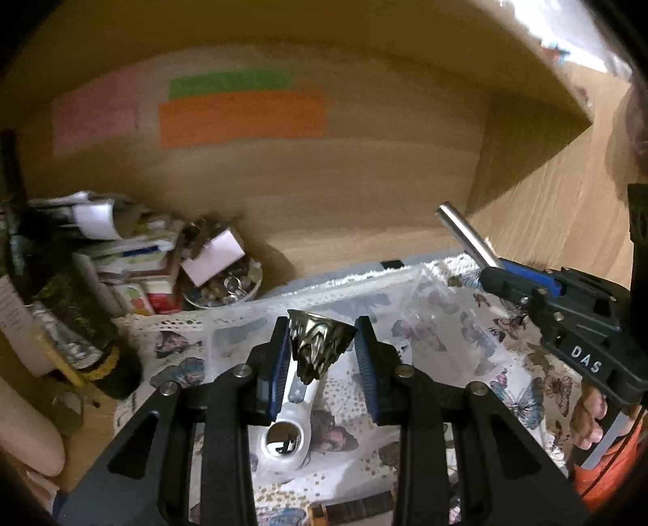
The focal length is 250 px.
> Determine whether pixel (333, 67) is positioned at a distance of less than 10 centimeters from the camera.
No.
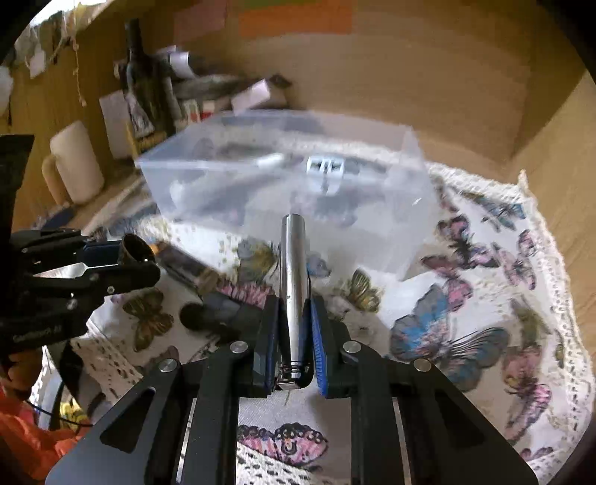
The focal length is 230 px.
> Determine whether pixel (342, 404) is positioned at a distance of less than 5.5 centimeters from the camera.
No.
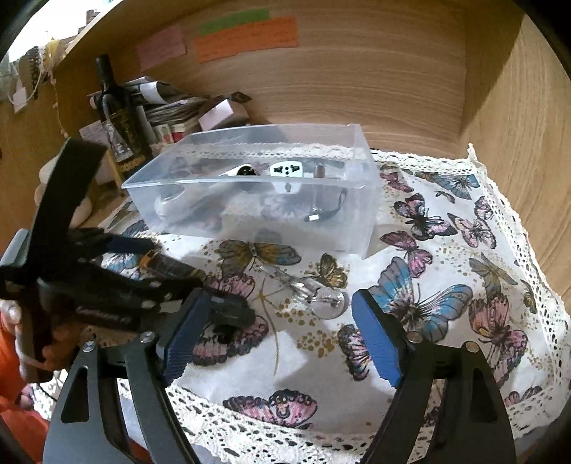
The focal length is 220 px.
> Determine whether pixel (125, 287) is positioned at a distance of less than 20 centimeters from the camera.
Yes.
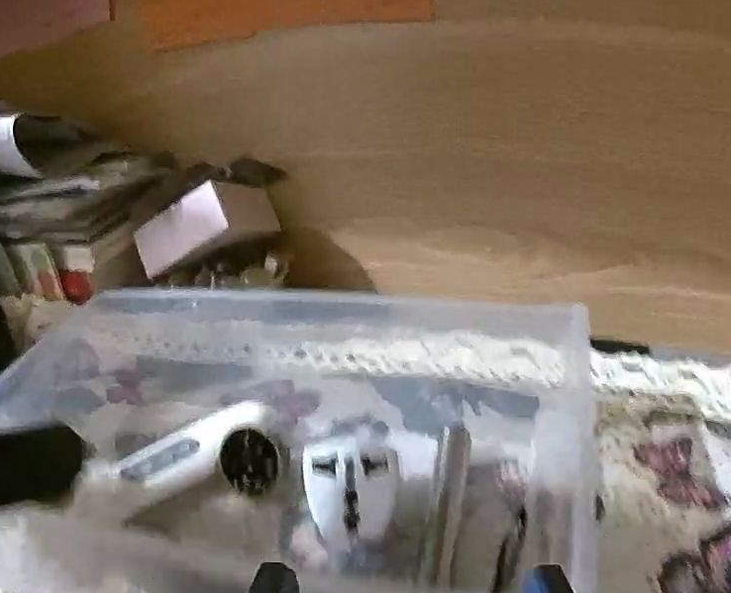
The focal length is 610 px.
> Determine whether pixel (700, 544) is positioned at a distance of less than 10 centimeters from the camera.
No.
